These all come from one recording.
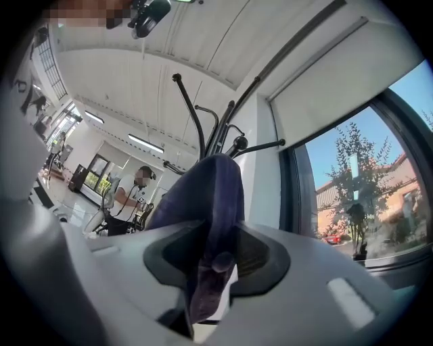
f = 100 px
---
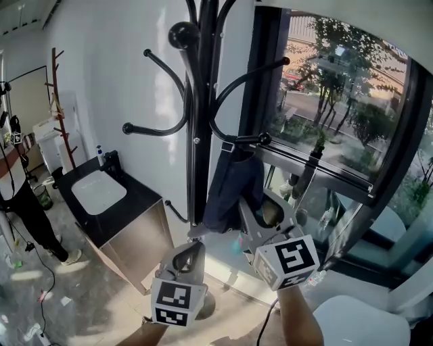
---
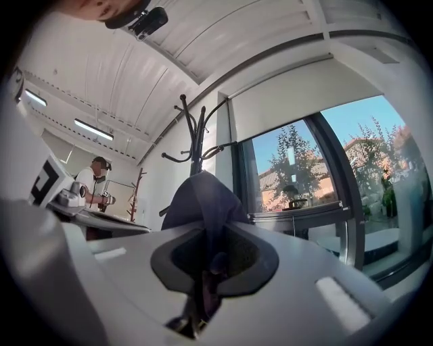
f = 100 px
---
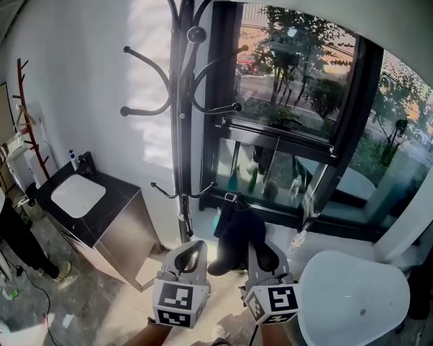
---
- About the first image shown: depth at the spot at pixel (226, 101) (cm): 137.2
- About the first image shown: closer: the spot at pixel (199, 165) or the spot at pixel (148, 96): spot at pixel (199, 165)
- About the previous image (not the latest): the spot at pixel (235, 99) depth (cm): 111.0
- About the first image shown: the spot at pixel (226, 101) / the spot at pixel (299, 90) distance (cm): 104.7
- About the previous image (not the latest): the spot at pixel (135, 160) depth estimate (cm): 319.1
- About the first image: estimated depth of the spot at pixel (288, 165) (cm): 58.0
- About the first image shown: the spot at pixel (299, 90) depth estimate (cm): 57.1
